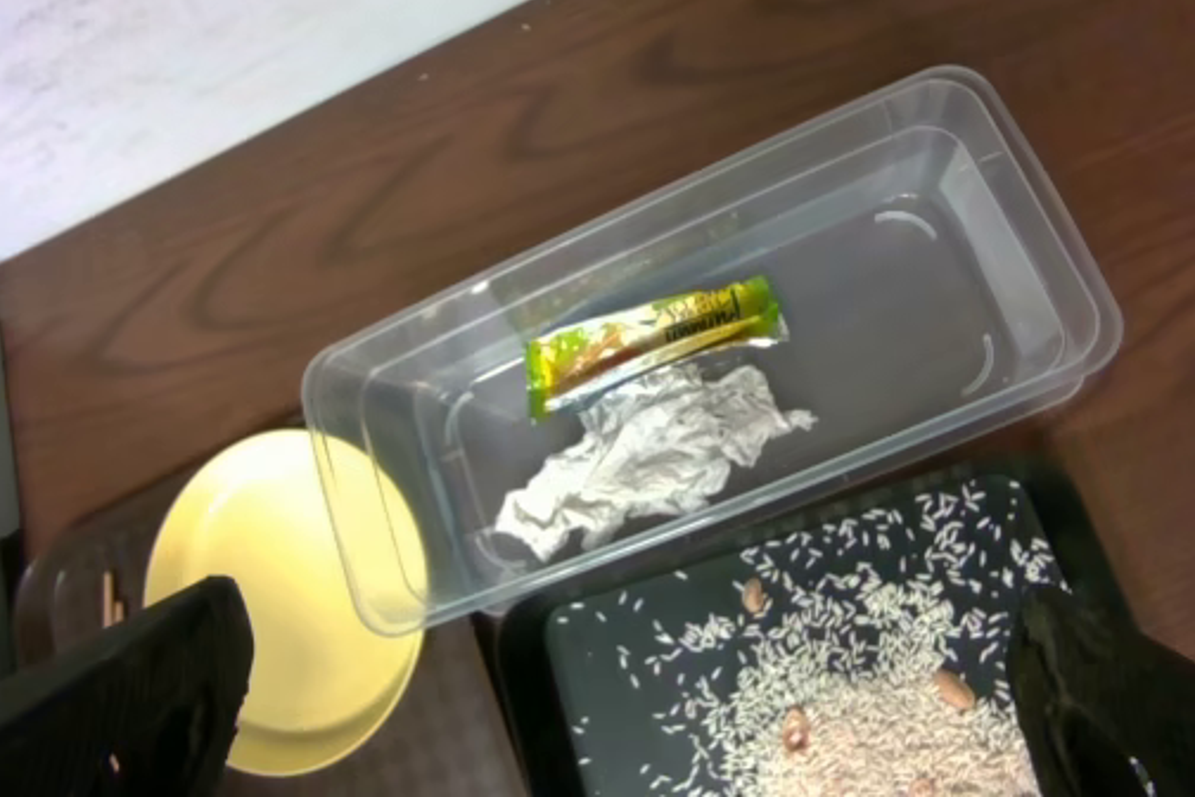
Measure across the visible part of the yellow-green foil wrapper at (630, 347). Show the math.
True size: about 13.4 cm
Edge pixels: (528, 381), (776, 300)
Size in the image = sqrt((776 - 528)^2 + (381 - 300)^2) = 261 px
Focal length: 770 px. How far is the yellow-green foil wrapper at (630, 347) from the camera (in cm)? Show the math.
Depth = focal length * true size / size in the image = 770 * 13.4 / 261 = 39.5 cm
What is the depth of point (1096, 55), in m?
0.38
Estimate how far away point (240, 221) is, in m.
0.51
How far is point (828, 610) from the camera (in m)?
0.37
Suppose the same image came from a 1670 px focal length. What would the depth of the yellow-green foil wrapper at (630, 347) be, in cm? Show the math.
Depth = focal length * true size / size in the image = 1670 * 13.4 / 261 = 85.7 cm
